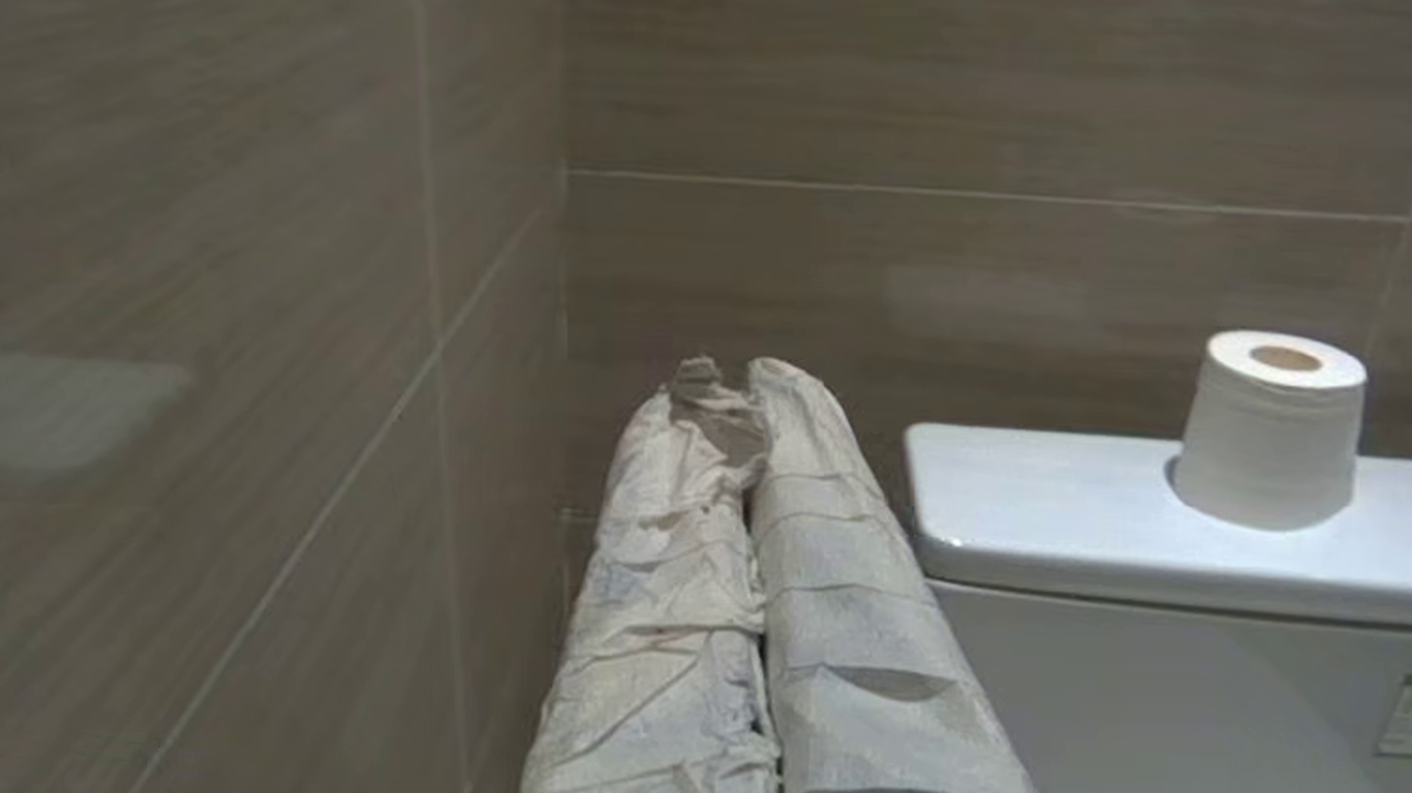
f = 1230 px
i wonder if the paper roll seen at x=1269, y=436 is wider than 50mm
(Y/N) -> Y
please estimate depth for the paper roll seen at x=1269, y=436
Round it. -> 0.72m
